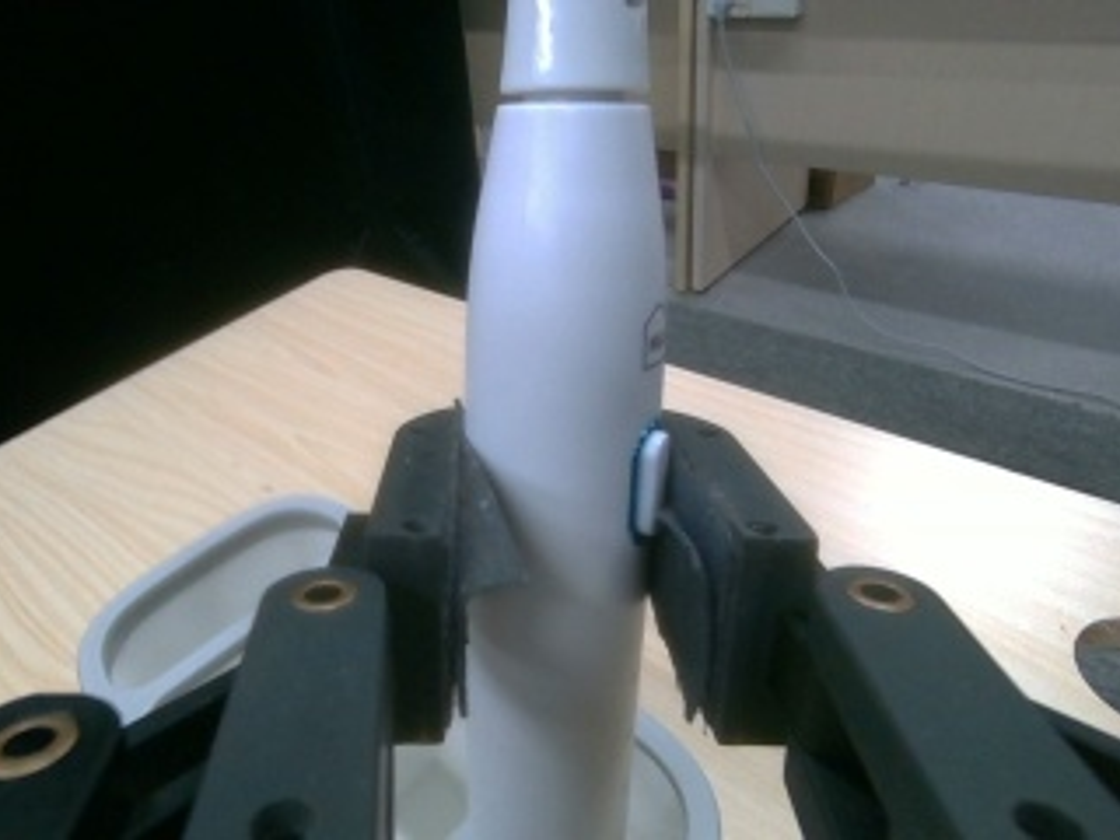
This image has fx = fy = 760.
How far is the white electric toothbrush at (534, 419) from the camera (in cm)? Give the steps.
True span: about 2.2 cm
Opposite edges: (467, 419), (656, 419)
Span in the image = 656 - 467 = 189 px
Distance from the camera = focal length * true span / span in the image = 760 * 2.2 / 189 = 8.8 cm
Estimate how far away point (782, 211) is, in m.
2.066
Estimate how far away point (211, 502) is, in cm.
40.1
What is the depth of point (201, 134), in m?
0.833
